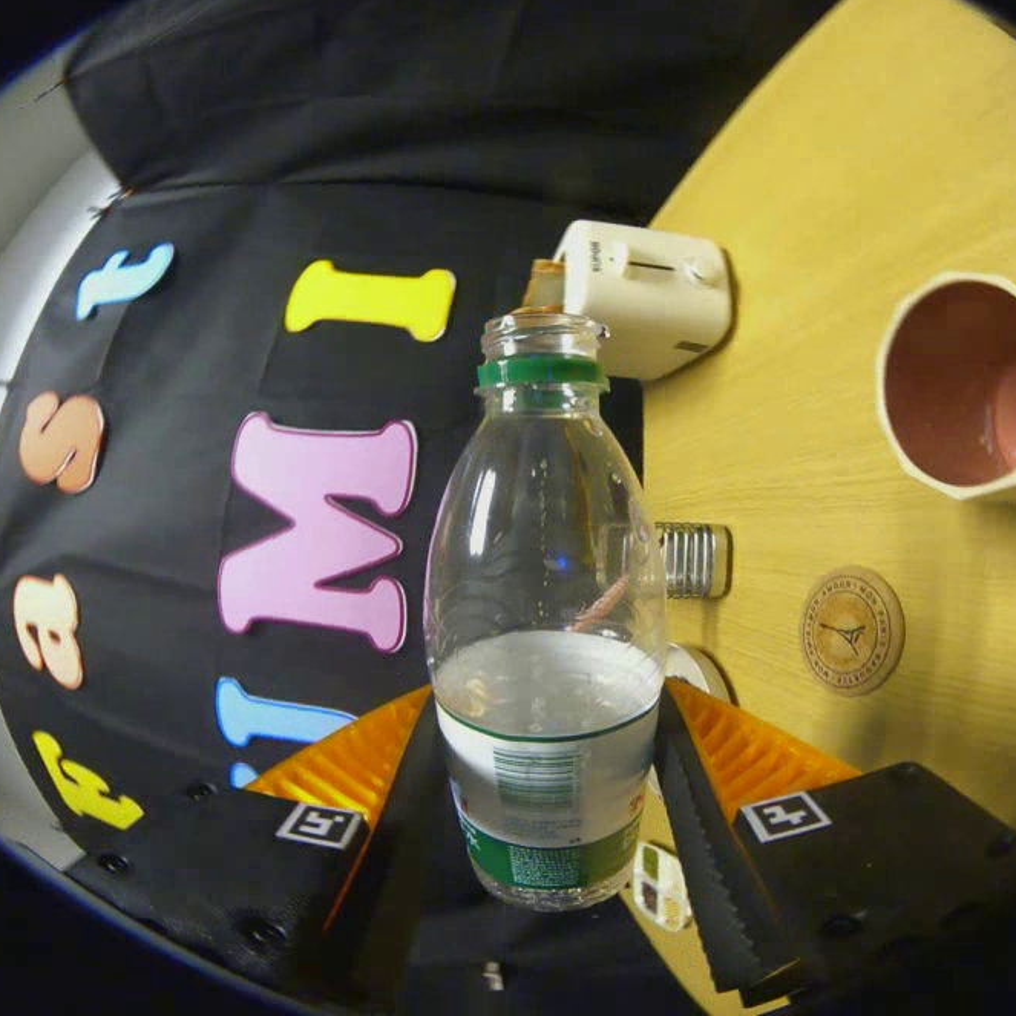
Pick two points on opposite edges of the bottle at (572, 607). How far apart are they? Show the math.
Actual size: about 5.6 cm
Edge pixels: (424, 614), (663, 604)
Size in the image = sqrt((663 - 424)^2 + (614 - 604)^2) = 239 px
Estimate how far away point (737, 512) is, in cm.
44.7
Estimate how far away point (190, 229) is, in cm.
73.5
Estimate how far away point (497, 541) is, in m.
0.11
